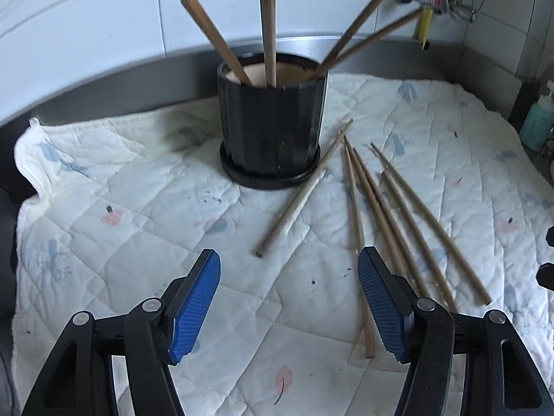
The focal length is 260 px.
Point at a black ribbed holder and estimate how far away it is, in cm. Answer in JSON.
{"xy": [270, 127], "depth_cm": 22.4}
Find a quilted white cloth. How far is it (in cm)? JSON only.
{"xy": [282, 327], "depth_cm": 17.0}
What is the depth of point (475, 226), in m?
0.239
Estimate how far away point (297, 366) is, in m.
0.149
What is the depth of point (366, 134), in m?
0.349
